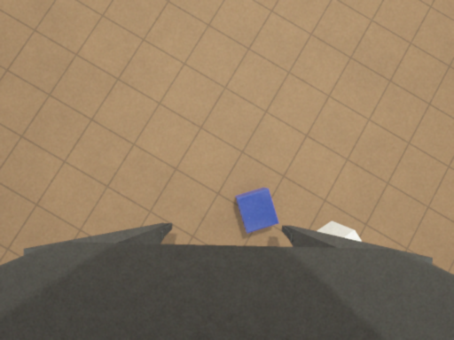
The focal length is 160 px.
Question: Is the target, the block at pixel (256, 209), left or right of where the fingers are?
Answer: Right.

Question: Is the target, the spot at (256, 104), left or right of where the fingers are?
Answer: Right.

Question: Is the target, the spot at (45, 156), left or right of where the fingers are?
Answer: Left.

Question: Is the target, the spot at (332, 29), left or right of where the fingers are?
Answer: Right.

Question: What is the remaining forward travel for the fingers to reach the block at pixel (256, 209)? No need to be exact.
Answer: Something like 10 mm.

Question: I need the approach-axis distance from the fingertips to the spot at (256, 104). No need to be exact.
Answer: Around 36 mm to go.

